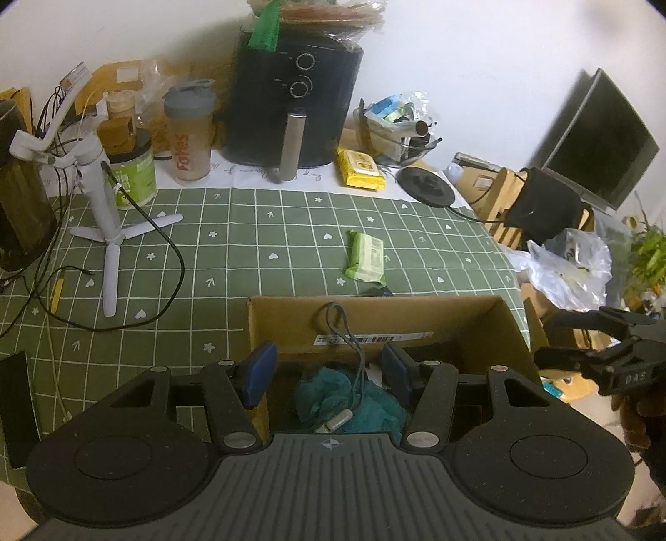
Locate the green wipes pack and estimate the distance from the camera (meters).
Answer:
[366,258], 0.489 meters

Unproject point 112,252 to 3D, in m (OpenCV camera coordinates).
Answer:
(-0.320, -0.028, 0.366)

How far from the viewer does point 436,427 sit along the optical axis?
61mm

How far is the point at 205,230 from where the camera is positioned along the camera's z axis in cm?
47.1

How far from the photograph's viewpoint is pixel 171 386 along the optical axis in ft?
0.27

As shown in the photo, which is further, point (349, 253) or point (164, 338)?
point (349, 253)

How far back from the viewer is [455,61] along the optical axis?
0.77 metres

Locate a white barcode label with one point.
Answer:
[375,338]

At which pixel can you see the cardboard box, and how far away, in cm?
[416,316], 28.6 cm

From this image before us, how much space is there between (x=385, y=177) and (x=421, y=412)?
0.69 metres

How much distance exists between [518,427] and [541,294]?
827 mm

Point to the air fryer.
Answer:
[295, 100]

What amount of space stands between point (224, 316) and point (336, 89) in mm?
442

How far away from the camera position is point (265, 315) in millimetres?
242

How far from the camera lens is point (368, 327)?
279mm

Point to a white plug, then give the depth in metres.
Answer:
(339, 420), 0.228 metres

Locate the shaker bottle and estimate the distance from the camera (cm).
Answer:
(189,133), 43.9 cm

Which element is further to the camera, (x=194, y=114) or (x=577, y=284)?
(x=577, y=284)

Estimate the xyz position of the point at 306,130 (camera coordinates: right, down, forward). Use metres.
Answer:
(-0.050, -0.270, 0.555)

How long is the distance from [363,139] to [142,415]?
73.6cm

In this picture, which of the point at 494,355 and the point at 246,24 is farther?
the point at 246,24

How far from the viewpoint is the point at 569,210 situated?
695 millimetres

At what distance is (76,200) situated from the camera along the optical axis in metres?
0.43
